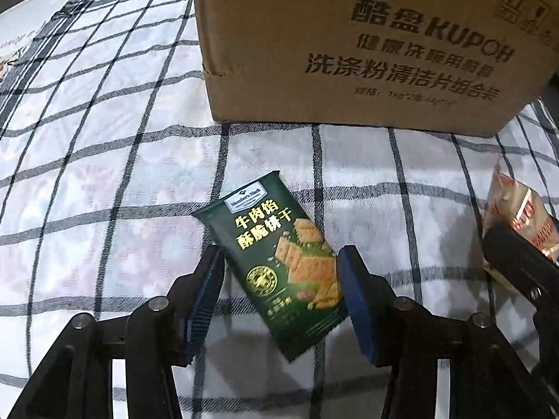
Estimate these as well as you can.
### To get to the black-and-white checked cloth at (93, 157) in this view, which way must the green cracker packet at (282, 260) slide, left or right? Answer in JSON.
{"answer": "left"}

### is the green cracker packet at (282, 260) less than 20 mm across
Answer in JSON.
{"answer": false}

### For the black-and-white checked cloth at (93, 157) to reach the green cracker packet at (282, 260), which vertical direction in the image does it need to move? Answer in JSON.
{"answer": "down"}

